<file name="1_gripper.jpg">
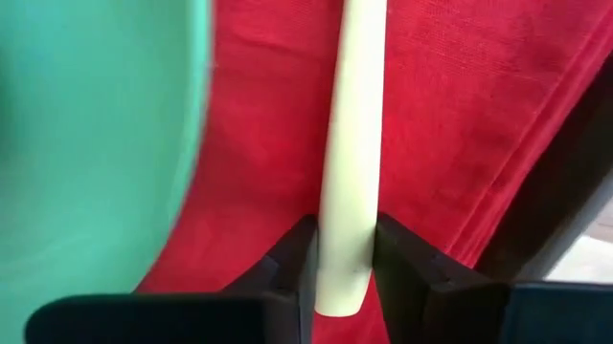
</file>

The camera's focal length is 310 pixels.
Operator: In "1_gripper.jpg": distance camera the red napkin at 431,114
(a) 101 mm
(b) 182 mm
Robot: a
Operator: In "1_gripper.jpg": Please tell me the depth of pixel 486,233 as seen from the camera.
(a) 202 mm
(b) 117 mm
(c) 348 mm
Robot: b
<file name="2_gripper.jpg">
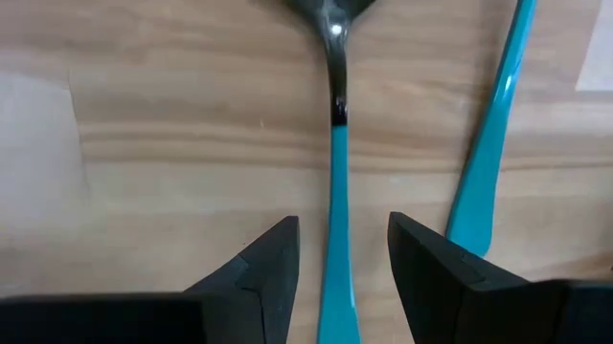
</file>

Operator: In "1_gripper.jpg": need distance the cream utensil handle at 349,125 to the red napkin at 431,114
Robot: 30 mm
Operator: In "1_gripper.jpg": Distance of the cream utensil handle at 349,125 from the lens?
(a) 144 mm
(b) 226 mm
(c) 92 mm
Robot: c
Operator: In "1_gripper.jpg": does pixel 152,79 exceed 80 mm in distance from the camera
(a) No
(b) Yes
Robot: b
